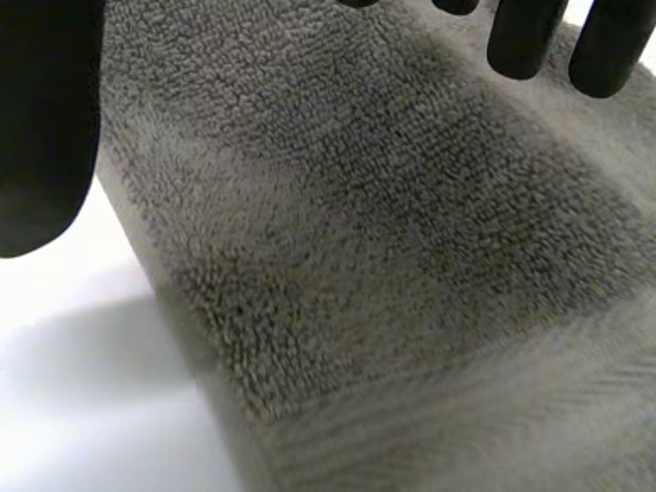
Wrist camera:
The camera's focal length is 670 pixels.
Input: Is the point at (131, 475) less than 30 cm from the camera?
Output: yes
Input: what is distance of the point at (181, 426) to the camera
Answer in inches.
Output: 6 in
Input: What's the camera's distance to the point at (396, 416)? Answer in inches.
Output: 6 in
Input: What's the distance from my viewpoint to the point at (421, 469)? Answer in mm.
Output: 154 mm
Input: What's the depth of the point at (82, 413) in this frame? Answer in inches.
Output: 6 in
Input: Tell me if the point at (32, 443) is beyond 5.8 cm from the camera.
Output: yes
